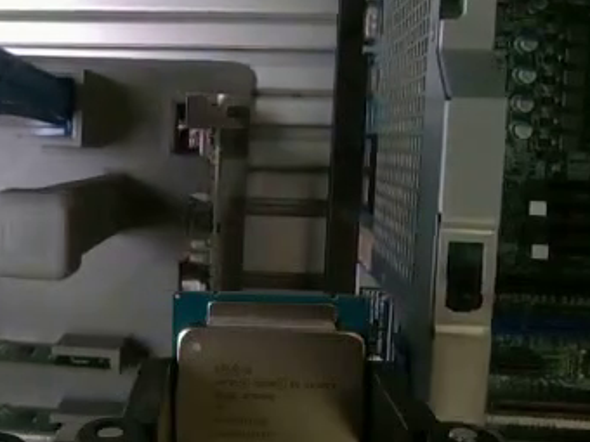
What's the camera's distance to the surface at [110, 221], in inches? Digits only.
12.1
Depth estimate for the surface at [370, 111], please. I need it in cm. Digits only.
33.0
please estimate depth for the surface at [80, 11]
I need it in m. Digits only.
0.348
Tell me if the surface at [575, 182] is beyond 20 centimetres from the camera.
yes
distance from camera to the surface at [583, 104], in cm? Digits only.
34.8
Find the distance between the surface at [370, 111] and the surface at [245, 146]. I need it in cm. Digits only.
6.8
